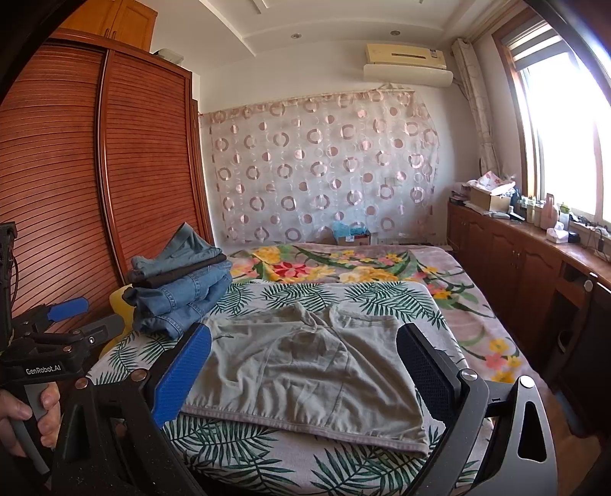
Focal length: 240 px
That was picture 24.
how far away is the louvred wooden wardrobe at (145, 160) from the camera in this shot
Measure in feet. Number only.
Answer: 3.0
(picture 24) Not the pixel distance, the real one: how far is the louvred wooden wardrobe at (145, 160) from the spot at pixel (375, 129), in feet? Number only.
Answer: 6.3
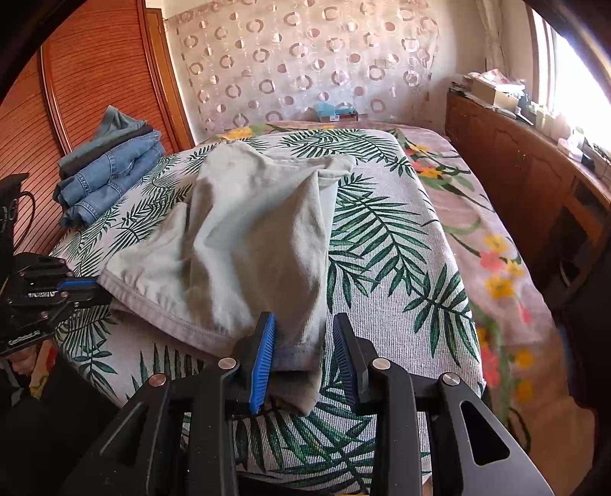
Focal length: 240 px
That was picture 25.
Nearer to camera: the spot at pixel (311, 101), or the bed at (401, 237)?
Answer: bed at (401, 237)
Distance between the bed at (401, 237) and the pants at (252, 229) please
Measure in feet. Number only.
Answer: 0.4
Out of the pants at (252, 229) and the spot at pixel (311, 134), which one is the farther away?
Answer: spot at pixel (311, 134)
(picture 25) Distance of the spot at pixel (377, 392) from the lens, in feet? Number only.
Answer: 0.2
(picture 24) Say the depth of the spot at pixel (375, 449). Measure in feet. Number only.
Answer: 0.6
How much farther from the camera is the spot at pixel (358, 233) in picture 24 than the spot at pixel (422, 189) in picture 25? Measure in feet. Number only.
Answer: 6.3
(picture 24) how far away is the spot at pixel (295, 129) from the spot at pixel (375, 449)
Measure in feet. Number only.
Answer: 7.7
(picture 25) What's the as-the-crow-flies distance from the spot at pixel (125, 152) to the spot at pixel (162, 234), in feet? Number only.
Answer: 1.1
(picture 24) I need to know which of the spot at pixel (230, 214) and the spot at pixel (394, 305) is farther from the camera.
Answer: spot at pixel (230, 214)
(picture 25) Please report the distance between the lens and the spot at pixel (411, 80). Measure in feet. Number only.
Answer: 4.6
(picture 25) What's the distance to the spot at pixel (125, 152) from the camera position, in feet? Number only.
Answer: 1.1
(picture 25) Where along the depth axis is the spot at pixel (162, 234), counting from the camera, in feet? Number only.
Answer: 0.6
